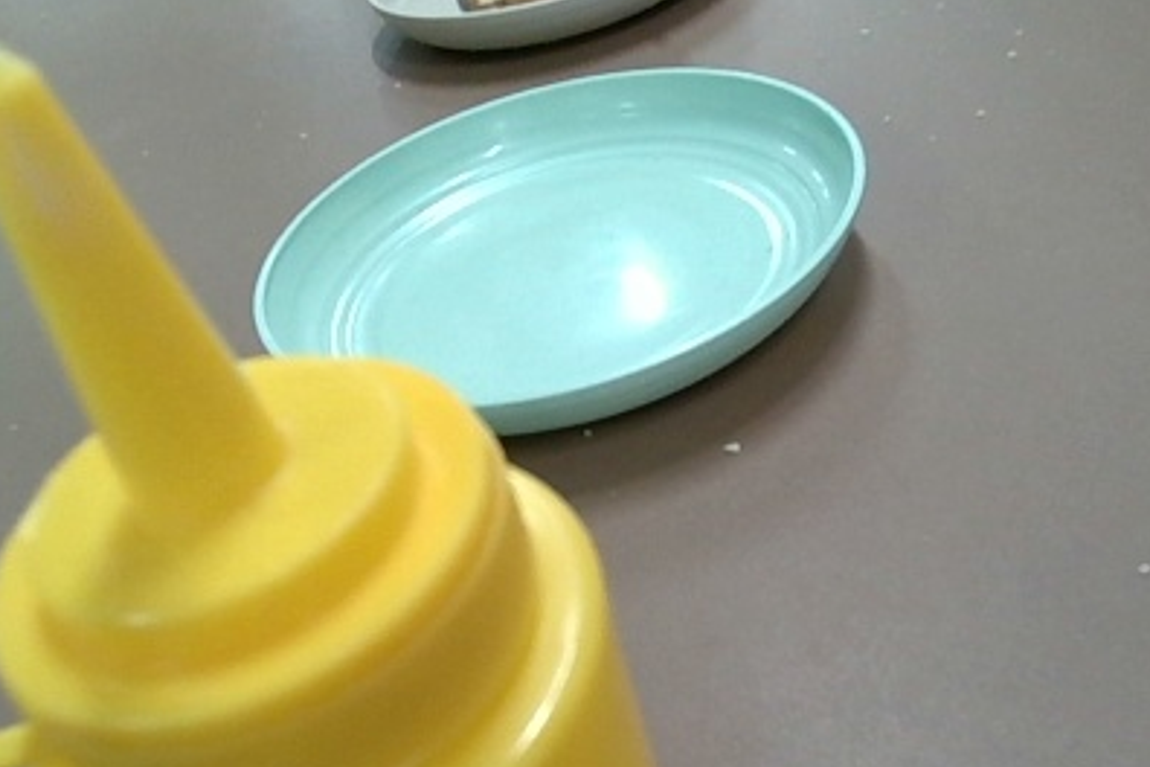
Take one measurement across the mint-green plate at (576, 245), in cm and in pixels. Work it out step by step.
True span ≈ 19.1 cm
Opposite edges: (266, 344), (864, 164)
Span in pixels = √((864 − 266)² + (344 − 164)²) = 625 px
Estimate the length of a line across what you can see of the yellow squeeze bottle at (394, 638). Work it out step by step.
True span ≈ 4.1 cm
Opposite edges: (32, 745), (600, 578)
Span in pixels = √((600 − 32)² + (745 − 578)²) = 592 px
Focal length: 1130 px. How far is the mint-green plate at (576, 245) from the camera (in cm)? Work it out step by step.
Depth = focal length × true span ÷ span in pixels = 1130 × 19.1 ÷ 625 = 34.5 cm
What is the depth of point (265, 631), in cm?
6.7
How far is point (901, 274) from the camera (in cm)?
33.8
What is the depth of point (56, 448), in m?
0.376
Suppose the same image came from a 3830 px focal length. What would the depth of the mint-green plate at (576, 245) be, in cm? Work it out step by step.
Depth = focal length × true span ÷ span in pixels = 3830 × 19.1 ÷ 625 = 117.0 cm
